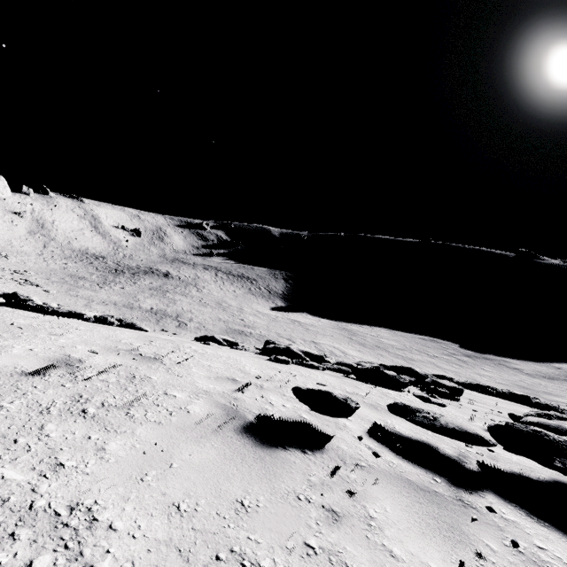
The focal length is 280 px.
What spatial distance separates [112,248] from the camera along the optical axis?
7975cm

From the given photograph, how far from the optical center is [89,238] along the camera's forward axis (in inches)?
3051

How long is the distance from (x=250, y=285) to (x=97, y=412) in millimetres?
72330

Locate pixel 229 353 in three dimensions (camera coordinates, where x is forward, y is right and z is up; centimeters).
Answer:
(609, -117, -151)

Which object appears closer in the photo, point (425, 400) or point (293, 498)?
point (293, 498)

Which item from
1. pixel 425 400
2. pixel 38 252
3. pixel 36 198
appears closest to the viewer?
pixel 425 400

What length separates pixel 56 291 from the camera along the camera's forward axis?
118 feet

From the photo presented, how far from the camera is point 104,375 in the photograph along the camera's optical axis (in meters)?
3.33

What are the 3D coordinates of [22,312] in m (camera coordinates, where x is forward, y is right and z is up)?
(5.73, -5.27, -0.58)

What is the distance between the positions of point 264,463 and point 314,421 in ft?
3.98

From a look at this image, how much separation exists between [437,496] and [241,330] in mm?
33364

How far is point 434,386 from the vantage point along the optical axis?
28.4 feet

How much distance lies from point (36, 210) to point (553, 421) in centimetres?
10012

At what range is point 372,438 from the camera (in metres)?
3.23

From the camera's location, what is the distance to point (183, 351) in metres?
5.32

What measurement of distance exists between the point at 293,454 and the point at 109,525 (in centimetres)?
144

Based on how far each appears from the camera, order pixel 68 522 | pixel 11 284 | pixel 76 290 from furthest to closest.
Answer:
pixel 76 290 → pixel 11 284 → pixel 68 522

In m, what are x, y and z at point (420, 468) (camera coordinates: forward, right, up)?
(2.80, 1.35, -1.82)

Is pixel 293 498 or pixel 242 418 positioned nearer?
pixel 293 498

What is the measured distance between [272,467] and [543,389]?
43.3 m

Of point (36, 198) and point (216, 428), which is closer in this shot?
point (216, 428)

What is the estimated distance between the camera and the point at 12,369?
2.92m

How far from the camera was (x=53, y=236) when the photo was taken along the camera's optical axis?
6881 cm
